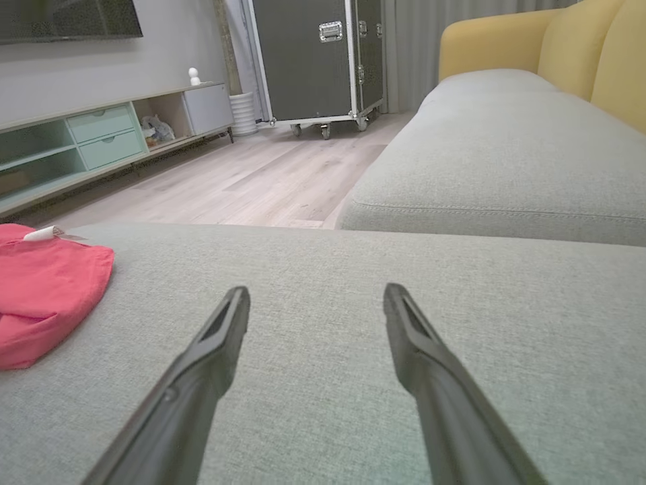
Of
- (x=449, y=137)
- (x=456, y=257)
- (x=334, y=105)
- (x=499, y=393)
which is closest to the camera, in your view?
(x=499, y=393)

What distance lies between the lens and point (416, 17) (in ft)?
9.95

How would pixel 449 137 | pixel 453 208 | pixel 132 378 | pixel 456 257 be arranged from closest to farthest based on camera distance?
1. pixel 132 378
2. pixel 456 257
3. pixel 453 208
4. pixel 449 137

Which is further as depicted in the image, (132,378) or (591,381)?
(132,378)

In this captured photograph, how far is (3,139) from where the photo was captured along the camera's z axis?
5.656 ft

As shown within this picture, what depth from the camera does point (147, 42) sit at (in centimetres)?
253.2

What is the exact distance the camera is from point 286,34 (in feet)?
7.83

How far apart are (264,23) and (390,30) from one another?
130.1cm

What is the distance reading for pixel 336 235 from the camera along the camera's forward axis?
0.37 metres

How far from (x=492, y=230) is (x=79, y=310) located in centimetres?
49.3

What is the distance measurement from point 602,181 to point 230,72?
325.4cm

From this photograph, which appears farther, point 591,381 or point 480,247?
point 480,247

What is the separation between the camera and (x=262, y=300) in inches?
10.07

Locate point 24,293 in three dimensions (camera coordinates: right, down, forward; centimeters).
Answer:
(-24.4, 4.1, 25.5)

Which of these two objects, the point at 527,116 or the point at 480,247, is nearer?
the point at 480,247

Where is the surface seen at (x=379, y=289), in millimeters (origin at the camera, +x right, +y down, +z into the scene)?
(43, 36, 254)

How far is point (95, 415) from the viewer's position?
17.8cm

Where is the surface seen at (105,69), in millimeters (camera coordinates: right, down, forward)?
(-1477, -1176, 2259)

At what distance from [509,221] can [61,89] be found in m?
2.58

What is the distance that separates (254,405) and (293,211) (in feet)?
4.23

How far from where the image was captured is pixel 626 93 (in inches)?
35.77

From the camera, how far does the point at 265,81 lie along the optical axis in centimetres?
258.0

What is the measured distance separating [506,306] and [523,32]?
2.55m
